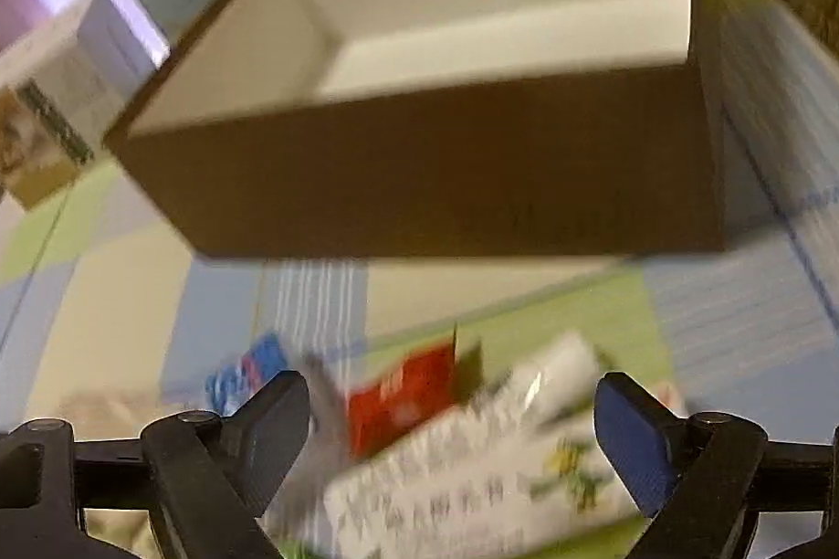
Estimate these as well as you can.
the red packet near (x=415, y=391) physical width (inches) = 1
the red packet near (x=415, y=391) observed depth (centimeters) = 29
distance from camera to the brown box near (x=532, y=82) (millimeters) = 257
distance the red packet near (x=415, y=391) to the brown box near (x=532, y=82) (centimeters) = 14
